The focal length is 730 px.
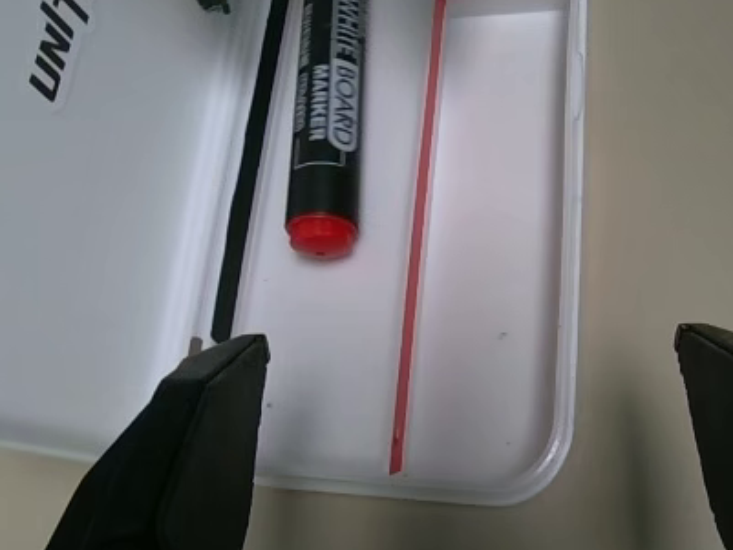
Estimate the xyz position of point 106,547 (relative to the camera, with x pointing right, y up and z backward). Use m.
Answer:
(-0.027, -0.029, -0.076)

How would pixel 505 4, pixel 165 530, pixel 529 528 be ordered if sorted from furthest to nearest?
pixel 505 4, pixel 529 528, pixel 165 530

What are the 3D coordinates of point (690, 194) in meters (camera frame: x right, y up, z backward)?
(0.080, 0.020, -0.174)

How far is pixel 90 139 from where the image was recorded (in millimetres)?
162

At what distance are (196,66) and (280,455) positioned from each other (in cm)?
9.9

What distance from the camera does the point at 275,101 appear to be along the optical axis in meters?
0.21

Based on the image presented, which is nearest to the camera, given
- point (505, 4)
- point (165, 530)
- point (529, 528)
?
point (165, 530)

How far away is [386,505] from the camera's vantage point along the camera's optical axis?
0.16 m

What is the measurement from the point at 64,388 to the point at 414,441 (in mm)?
75

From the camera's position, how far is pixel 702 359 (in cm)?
10.6

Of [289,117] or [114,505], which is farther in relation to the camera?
[289,117]

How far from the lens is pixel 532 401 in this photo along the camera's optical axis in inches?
6.28

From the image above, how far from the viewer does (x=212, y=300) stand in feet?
0.58

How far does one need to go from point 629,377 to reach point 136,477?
4.52 inches

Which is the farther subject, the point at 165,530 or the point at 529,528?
the point at 529,528

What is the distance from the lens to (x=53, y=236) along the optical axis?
15.2 cm

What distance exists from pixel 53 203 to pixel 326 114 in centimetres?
6.8

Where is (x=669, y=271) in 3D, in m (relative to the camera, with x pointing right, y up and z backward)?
(0.072, 0.001, -0.168)

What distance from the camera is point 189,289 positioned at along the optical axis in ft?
0.57

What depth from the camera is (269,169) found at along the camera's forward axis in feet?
0.65

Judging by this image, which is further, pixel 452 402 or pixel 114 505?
pixel 452 402
